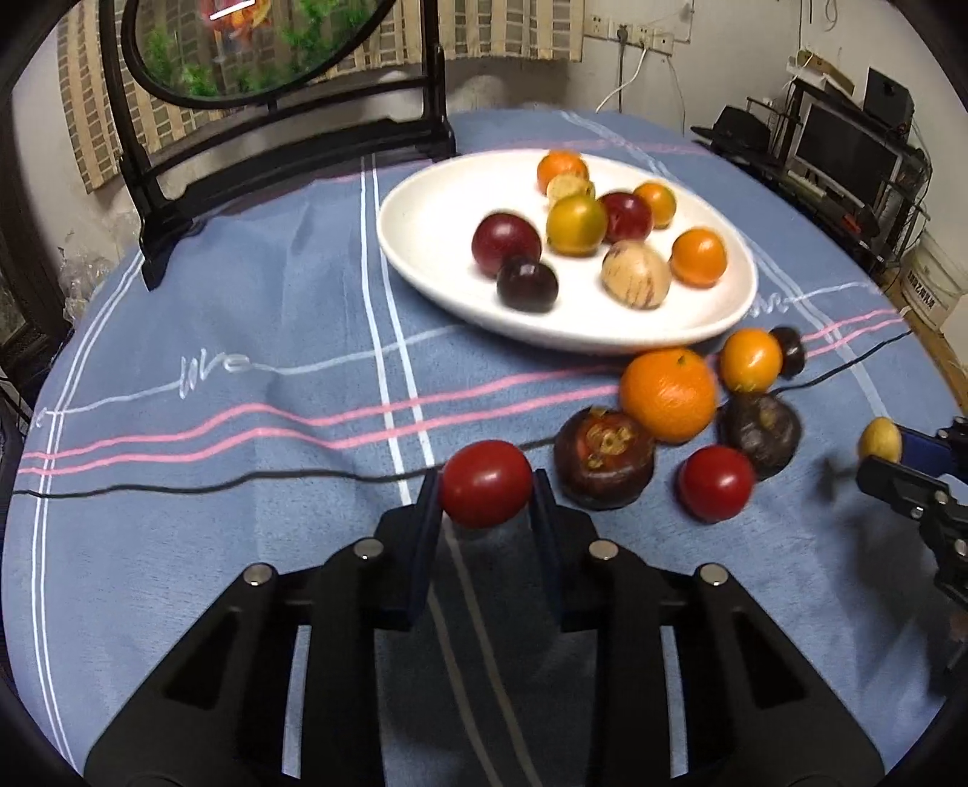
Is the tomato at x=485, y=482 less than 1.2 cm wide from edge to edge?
no
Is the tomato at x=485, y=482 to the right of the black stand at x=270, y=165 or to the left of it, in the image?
right
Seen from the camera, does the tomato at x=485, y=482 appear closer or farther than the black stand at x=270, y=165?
closer
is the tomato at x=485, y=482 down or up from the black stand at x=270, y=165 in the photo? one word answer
down
